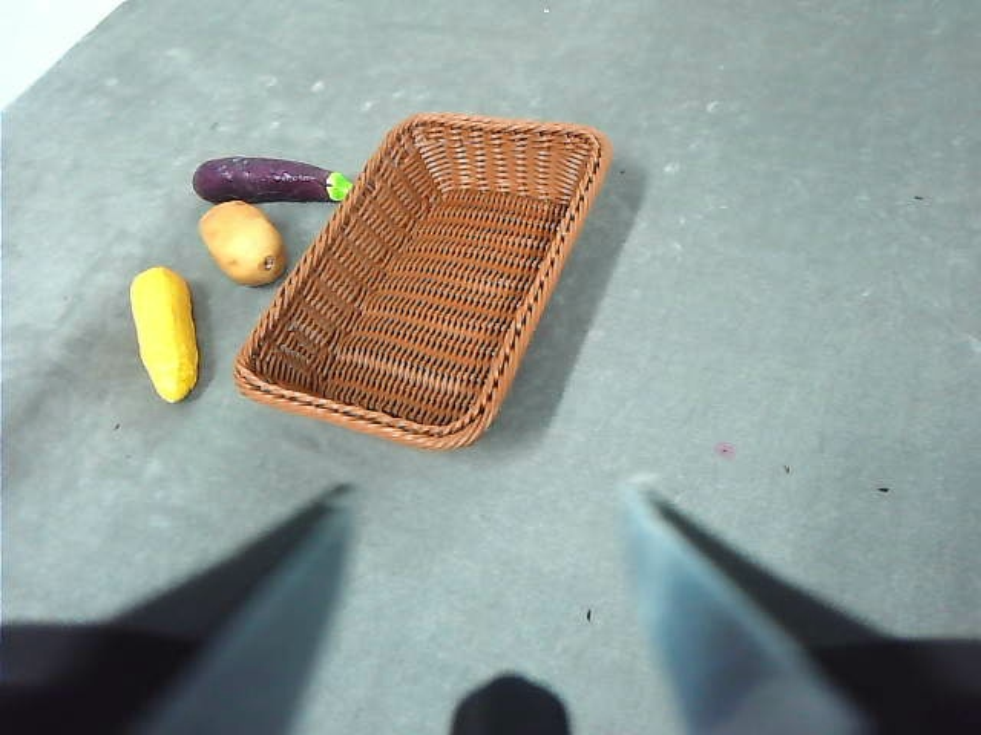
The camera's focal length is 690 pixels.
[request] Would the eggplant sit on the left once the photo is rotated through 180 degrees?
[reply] no
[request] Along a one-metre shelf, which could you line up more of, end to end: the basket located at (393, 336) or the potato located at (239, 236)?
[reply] the potato
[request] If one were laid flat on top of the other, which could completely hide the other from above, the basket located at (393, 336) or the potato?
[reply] the basket
